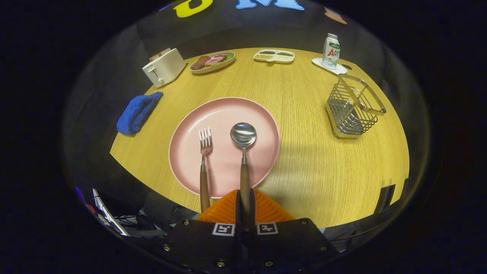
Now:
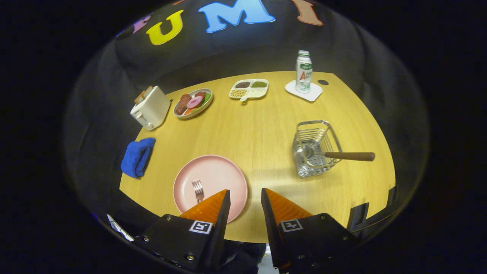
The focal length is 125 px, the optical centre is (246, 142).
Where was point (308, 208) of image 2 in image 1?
[346, 177]
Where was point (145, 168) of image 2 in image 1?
[144, 122]
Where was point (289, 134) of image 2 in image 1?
[321, 95]
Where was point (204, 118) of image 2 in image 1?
[224, 73]
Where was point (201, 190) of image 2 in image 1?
[209, 140]
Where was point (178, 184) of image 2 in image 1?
[178, 136]
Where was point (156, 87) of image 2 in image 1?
[175, 49]
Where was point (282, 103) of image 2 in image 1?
[310, 70]
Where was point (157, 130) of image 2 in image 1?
[167, 86]
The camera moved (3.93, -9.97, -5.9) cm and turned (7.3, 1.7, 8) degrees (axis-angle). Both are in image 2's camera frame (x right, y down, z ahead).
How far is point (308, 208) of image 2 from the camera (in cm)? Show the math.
Match in image 1: (346, 177)
Lens distortion: too large to triangulate
Depth by eye ≈ 20.7 cm
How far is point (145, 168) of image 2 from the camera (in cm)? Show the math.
Match in image 1: (144, 122)
Lens distortion: too large to triangulate
Depth by eye ≈ 35.7 cm
